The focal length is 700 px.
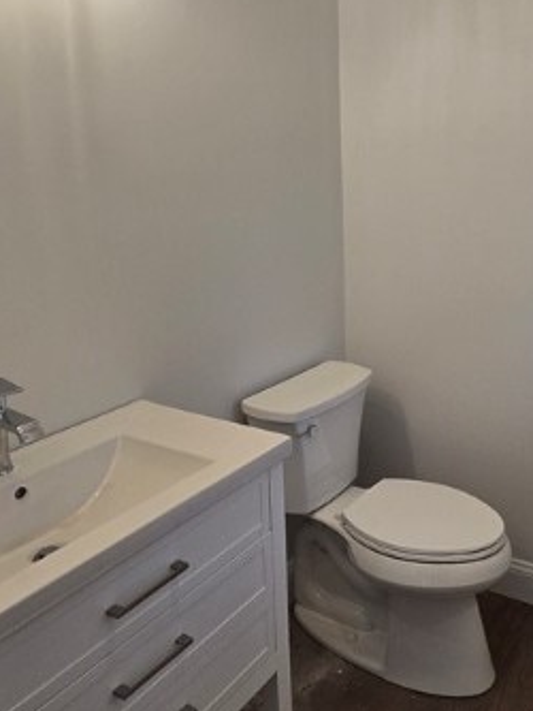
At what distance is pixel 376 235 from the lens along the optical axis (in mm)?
2234

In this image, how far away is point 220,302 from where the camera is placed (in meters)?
1.92

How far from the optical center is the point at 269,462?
1.46 metres

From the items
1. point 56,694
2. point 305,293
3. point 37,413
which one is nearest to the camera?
point 56,694

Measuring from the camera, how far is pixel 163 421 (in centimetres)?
164

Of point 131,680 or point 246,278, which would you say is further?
point 246,278

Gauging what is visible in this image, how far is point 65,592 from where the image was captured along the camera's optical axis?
115 cm

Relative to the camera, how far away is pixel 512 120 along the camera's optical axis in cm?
183

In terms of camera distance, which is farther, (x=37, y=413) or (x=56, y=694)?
(x=37, y=413)

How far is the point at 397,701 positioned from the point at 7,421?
4.10 ft

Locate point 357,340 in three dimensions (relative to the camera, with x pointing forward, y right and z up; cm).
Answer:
(239, 32, 6)

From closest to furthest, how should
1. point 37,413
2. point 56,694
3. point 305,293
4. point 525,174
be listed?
point 56,694 → point 37,413 → point 525,174 → point 305,293

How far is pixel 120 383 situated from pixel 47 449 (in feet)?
0.75

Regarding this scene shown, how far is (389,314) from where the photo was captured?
2.28m

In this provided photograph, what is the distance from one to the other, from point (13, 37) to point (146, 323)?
672 millimetres

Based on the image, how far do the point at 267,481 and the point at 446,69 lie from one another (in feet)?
4.20

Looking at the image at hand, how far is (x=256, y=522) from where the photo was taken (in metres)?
1.49

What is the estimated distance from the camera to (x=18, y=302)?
150 centimetres

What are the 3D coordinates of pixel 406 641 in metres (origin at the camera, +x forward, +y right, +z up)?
(1.96, 0.39, -0.74)

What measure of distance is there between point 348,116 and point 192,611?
1.50 m

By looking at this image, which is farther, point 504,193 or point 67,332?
point 504,193

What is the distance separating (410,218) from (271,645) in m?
1.24

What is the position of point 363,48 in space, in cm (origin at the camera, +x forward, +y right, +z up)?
(207, 31, 98)
